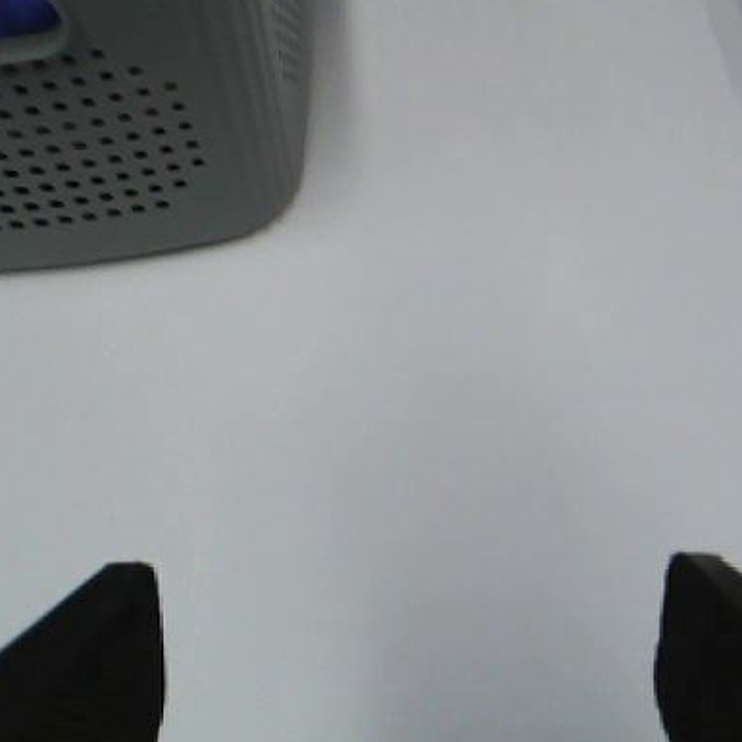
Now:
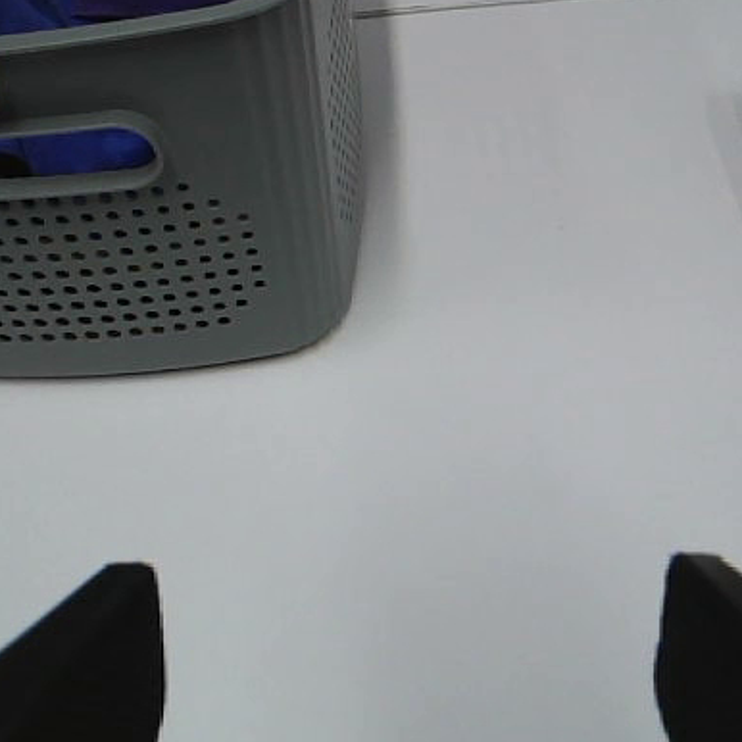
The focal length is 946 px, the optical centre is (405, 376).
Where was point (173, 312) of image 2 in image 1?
[104, 197]
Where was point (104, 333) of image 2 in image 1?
[30, 222]
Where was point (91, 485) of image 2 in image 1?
[31, 388]
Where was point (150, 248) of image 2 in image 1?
[69, 126]
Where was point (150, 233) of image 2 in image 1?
[67, 109]
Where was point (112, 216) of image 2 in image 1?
[20, 90]
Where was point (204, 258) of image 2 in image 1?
[132, 135]
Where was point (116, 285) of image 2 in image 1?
[35, 169]
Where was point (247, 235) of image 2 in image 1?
[177, 107]
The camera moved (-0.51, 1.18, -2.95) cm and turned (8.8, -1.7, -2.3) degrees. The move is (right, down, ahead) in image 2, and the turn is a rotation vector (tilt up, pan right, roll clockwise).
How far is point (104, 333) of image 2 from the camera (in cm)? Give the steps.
In image 1: (30, 222)
Lens distortion: small
Without the rotation = (30, 222) rotated by (-8.8, 1.7, 2.3) degrees = (71, 356)
Parallax in x = 71 - 104 = -33 px
Pixels from centre = 71 - 405 = -334 px
Depth = (focal length * move right - pixels from centre * move ahead) / parallax = (946 * (-0.51) - (-334) * (-2.95)) / (-33) = (-482.46 - 985.3) / (-33) = -1467.76 / (-33) = 44.5 cm
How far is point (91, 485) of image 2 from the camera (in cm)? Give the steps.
In image 1: (31, 388)
Lens distortion: small
Without the rotation = (31, 388) rotated by (-8.8, 1.7, 2.3) degrees = (56, 519)
Parallax in x = 56 - 91 = -35 px
Pixels from centre = 56 - 405 = -349 px
Depth = (focal length * move right - pixels from centre * move ahead) / parallax = (946 * (-0.51) - (-349) * (-2.95)) / (-35) = (-482.46 - 1029.55) / (-35) = -1512.01 / (-35) = 43.2 cm
